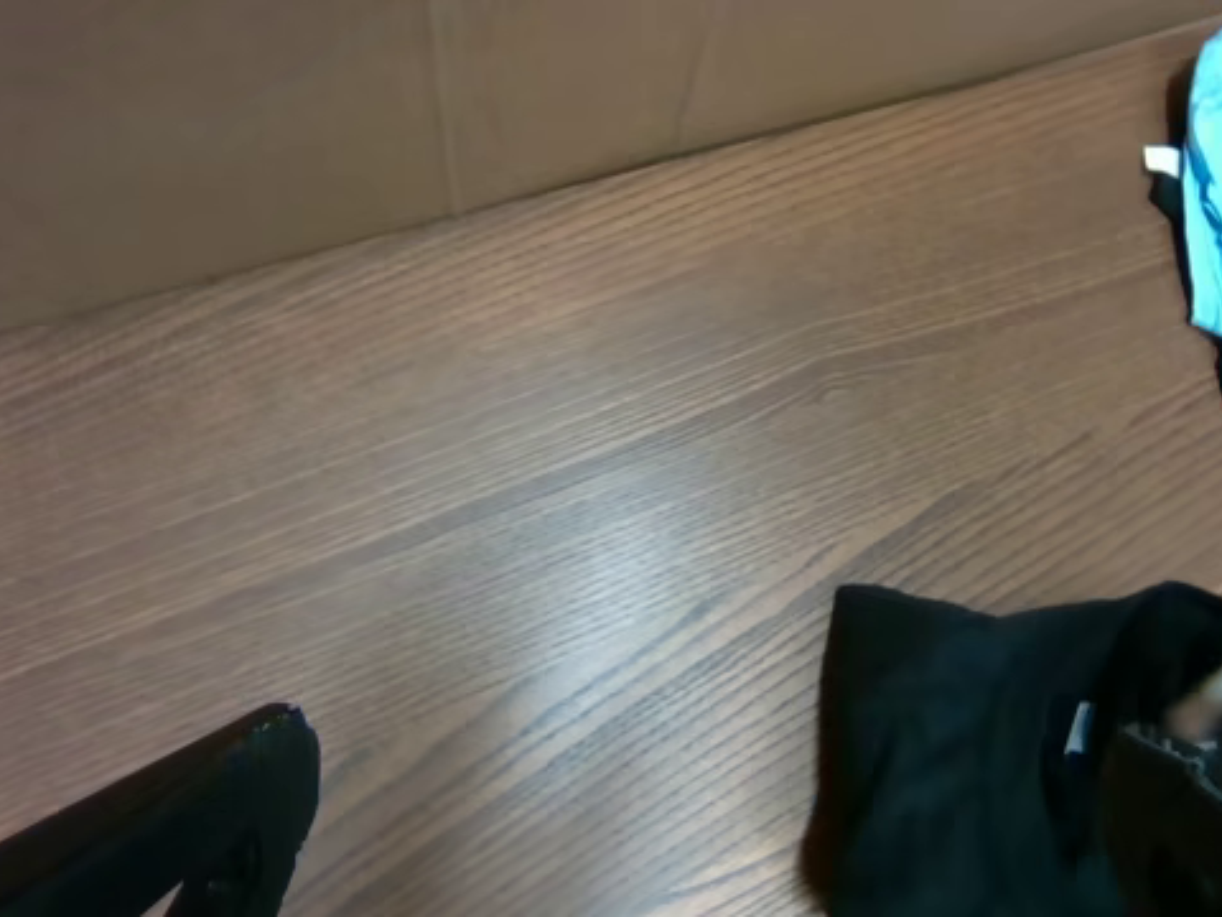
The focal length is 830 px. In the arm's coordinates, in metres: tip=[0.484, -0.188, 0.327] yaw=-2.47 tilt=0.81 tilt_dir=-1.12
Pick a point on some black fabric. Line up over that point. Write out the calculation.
Black fabric: at (955, 790)
Going straight down, the gripper lands at: (556, 741)
Gap right in the image ≈ 0.180 m
Gap up in the image ≈ -0.021 m
Image right, in the arm's axes = (cos(yaw), sin(yaw)) = (cos(-2.47), sin(-2.47)) = (-0.783, -0.622)
Image up, in the arm's axes = (-sin(yaw), cos(yaw)) = (0.622, -0.783)
Move = gap right × image right + gap up × image up = 0.180 × (-0.783, -0.622) + (-0.021) × (0.622, -0.783) = (-0.154, -0.096) m
New position = tip + move = (0.484, -0.188) + (-0.154, -0.096) = (0.330, -0.284) m
Distance to move = √((-0.154)² + (-0.096)²) = 0.181 m
Lined up before the move (within 0.02 m)? 0.181 ≥ 0.02, so no
